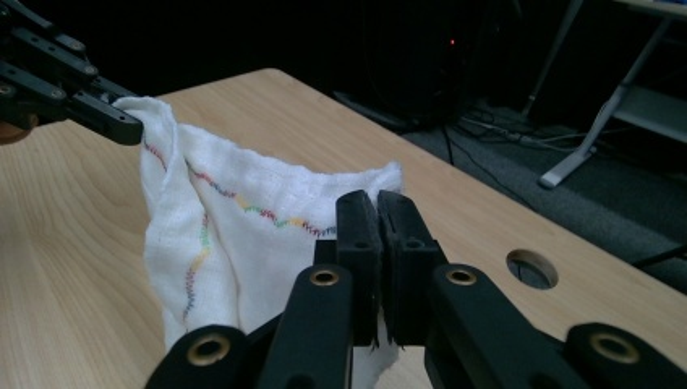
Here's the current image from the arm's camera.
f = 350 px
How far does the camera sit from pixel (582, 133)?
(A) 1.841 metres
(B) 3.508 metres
A

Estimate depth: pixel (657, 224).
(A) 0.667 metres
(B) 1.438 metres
B

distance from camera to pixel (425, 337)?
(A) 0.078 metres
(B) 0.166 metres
A

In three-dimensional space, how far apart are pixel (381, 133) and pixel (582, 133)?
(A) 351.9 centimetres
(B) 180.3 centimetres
B

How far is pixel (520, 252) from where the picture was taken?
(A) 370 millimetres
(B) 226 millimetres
A

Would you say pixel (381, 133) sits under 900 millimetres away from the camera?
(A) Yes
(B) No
A

